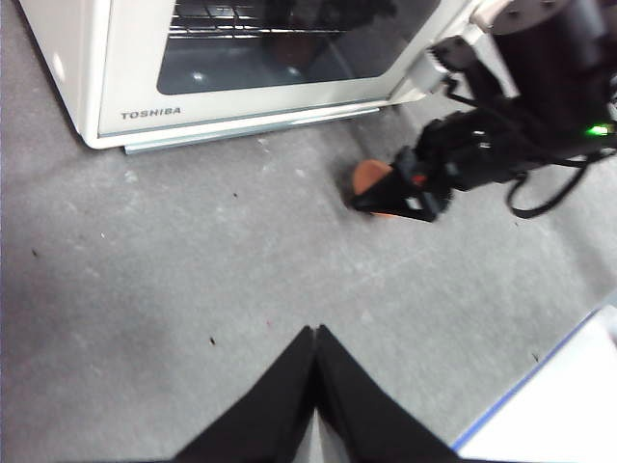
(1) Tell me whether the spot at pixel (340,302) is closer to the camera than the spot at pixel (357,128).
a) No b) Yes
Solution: b
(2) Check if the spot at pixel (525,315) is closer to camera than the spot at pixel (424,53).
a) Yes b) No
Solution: b
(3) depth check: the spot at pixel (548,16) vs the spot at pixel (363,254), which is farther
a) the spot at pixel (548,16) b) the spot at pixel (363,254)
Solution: b
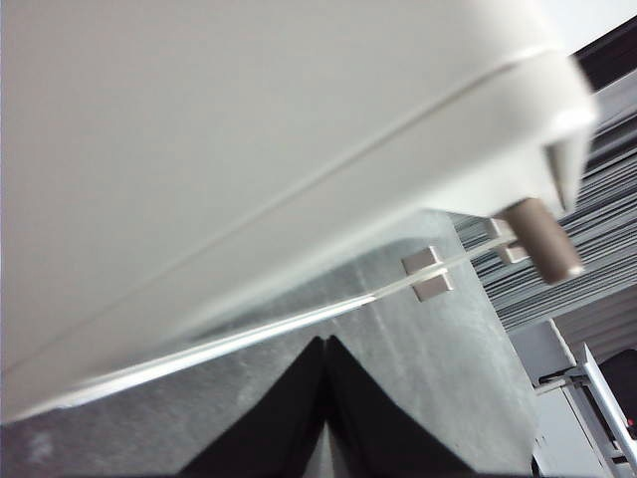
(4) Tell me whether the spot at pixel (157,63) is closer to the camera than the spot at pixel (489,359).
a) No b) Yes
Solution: b
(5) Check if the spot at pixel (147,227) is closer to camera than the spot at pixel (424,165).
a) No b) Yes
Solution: a
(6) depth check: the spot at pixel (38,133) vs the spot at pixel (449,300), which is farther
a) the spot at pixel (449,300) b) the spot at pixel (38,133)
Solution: a
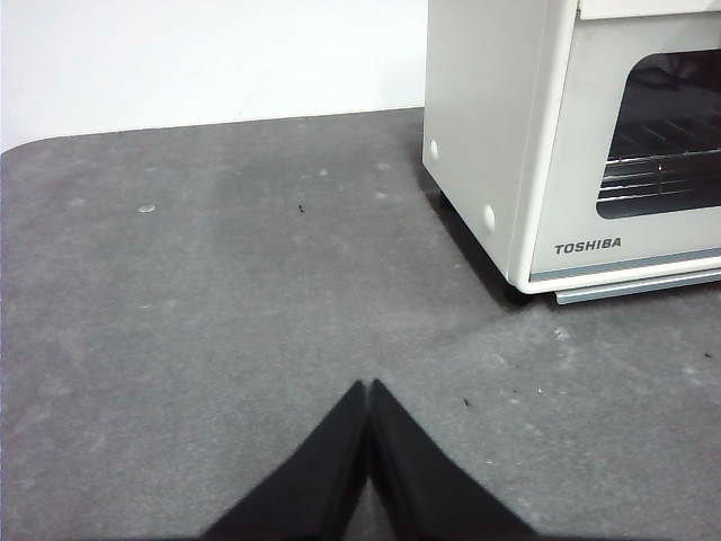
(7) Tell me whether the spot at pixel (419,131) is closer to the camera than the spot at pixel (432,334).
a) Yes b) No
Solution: b
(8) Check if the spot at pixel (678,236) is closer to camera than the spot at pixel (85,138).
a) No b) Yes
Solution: b
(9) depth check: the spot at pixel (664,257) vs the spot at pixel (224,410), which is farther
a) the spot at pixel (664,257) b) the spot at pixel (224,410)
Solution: a
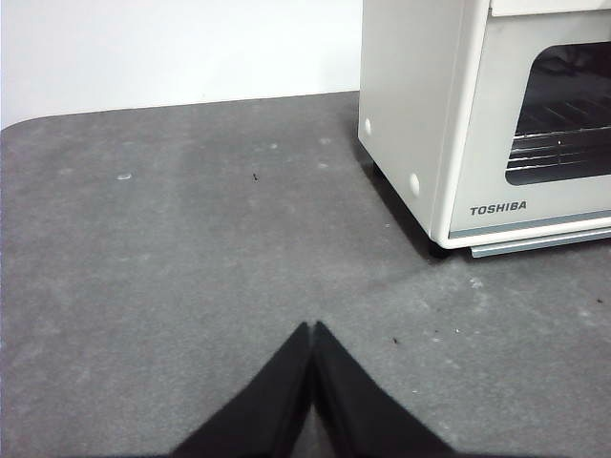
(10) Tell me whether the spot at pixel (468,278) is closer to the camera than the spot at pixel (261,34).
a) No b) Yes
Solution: b
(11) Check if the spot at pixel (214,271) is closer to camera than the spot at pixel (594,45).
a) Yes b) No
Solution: b
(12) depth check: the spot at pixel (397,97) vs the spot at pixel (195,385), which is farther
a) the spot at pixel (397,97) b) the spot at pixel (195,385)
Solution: a
